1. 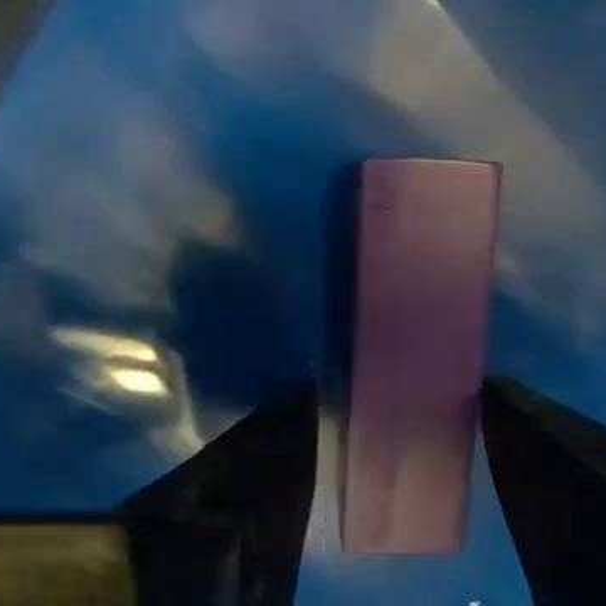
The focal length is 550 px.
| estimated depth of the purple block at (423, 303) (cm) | 10 |
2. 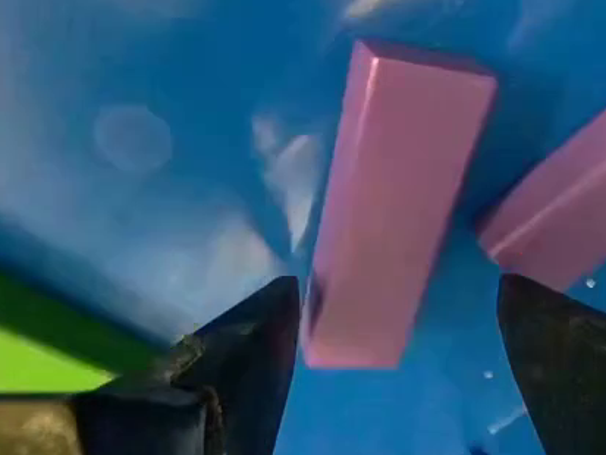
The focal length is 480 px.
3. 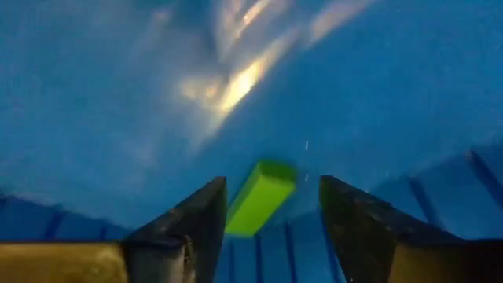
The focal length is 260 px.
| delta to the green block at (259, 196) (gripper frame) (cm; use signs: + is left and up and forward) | [+1, -4, +5] |
